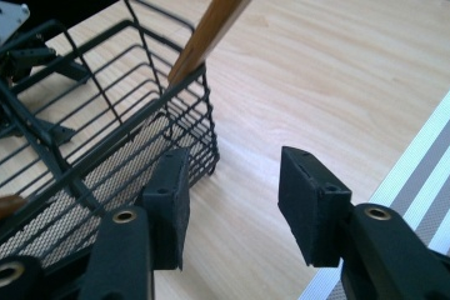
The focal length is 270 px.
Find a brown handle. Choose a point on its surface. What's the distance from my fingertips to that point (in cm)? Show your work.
Where the fingertips would meet: at (234, 170), depth ≈ 11.2 cm
Brown handle: at (209, 34), depth ≈ 11.5 cm
Ahead = object depth - fingertip depth = 11.5 - 11.2 = 0.3 cm
Right of the fingertips ≈ -1.0 cm
Down from the fingertips ≈ -5.8 cm
Straight-line distance = sqrt(ahead^2 + right^2 + down^2) = sqrt(0.3^2 + (-1.0)^2 + (-5.8)^2) = 5.9 cm
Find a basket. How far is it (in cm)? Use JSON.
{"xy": [66, 133], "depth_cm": 28.3}
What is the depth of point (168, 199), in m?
0.07
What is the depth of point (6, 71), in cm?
28.1
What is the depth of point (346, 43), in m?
0.33
